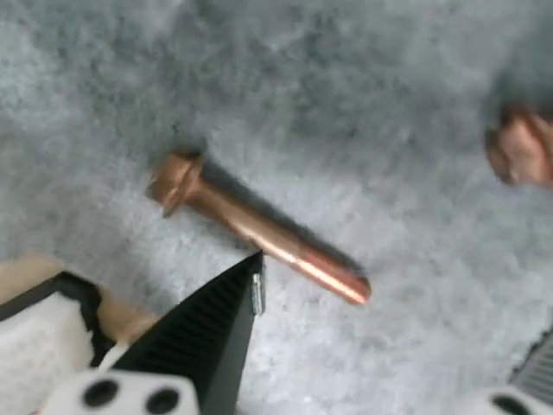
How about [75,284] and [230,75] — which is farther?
[75,284]

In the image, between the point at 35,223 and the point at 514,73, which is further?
the point at 35,223

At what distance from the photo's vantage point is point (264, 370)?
0.500 feet

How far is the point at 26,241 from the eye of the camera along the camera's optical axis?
13.4 centimetres

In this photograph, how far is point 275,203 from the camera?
11.8 cm

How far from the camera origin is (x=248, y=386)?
15.7 centimetres

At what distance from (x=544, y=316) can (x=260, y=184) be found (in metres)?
0.106

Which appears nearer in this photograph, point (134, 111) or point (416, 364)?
point (134, 111)

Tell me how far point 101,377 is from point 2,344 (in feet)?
0.301

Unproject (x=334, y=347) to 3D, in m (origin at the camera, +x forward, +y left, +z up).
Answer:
(0.144, -0.022, -0.052)

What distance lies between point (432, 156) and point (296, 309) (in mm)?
68

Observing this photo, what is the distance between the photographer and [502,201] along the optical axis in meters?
0.114

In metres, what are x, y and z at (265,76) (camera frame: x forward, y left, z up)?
(0.103, 0.003, 0.034)

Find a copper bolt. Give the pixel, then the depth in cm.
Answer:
[260,226], 12.0 cm

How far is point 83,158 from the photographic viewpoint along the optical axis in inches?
4.66

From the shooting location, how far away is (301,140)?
109mm

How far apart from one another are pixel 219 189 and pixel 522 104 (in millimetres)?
85

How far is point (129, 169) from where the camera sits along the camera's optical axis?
0.389 feet
